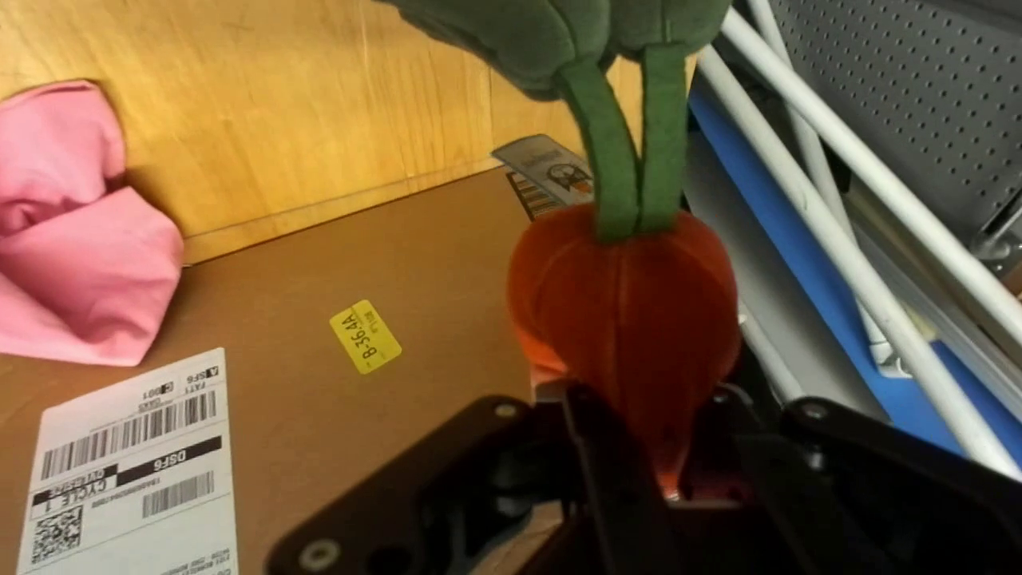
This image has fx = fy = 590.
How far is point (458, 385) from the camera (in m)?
0.30
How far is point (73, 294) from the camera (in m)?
0.32
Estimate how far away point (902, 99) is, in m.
0.91
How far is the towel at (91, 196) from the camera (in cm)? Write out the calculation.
True size ≈ 14.2 cm
Endpoints: (91, 84), (91, 362)
Size in pixels = 362 - 84 = 278 px
Distance from the camera = focal length * true size / size in pixels = 590 * 14.2 / 278 = 30.1 cm
